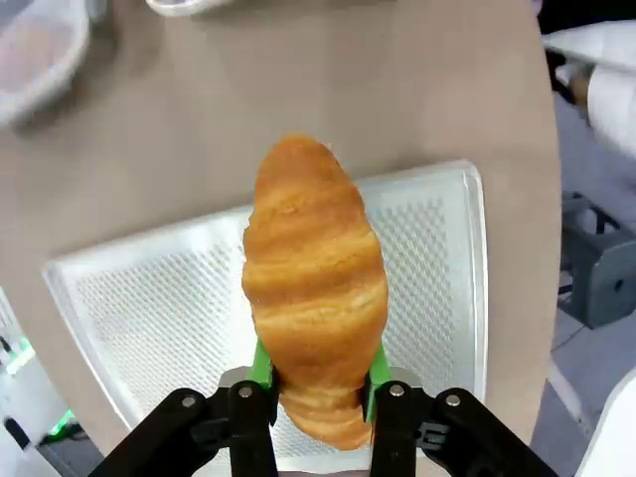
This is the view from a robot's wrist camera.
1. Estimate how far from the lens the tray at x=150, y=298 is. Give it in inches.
The camera is 11.9 inches from the tray at x=150, y=298.
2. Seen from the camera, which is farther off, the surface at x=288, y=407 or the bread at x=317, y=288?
The surface at x=288, y=407 is more distant.
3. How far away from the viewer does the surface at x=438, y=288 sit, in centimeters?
Maybe 29.1 centimeters.
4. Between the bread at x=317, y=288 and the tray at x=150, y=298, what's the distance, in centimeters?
About 24.9 centimeters apart.
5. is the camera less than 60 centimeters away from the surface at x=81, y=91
yes
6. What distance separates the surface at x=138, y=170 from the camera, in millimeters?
Roughly 264 millimeters from the viewpoint.
